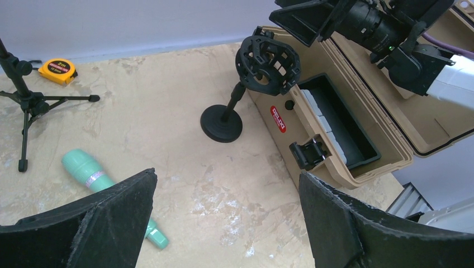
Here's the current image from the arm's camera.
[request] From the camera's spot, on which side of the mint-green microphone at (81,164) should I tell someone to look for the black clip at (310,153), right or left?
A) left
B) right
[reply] B
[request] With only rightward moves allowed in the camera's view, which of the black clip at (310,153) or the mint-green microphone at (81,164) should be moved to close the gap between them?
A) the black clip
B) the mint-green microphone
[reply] B
